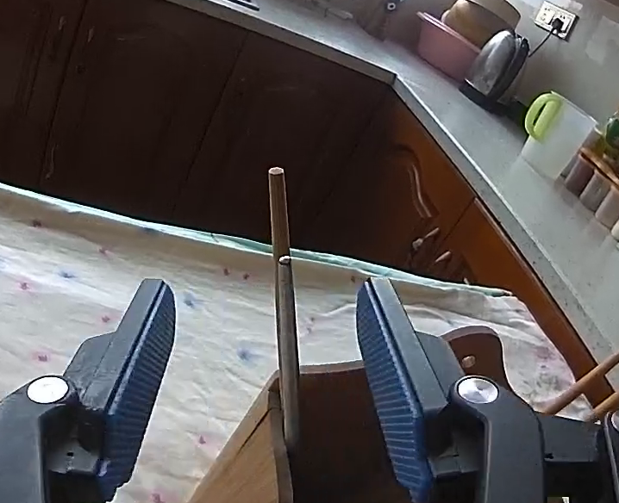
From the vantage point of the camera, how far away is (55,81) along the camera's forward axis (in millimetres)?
1041

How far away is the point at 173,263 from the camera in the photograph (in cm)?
42.9

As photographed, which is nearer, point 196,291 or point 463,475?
point 463,475

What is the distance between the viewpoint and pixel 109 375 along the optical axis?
3.36 inches

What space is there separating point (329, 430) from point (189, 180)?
1133 millimetres

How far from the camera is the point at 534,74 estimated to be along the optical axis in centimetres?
148.8

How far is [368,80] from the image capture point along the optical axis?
1.18 m

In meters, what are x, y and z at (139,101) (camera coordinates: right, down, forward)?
(-0.382, -0.332, 1.116)

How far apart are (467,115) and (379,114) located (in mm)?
209

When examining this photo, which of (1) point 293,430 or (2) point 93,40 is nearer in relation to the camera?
(1) point 293,430

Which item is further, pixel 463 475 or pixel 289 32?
pixel 289 32

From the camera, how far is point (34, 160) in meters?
1.16

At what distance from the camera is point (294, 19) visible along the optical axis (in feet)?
3.85

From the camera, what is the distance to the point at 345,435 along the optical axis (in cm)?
21.4

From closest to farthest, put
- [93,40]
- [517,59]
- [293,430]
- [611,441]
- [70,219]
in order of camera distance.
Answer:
[611,441], [293,430], [70,219], [93,40], [517,59]

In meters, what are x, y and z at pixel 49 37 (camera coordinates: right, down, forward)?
(-0.556, -0.444, 0.972)

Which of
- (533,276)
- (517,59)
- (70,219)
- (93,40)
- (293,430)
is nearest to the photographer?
(293,430)

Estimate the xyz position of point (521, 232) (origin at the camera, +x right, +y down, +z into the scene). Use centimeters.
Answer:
(31.5, -1.9, 75.2)

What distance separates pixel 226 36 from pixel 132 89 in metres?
0.24

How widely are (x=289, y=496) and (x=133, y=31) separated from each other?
1.06m

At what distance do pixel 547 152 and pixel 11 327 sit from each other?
1060 mm

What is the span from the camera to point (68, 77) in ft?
3.42

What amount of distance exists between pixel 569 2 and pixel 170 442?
166.2 centimetres
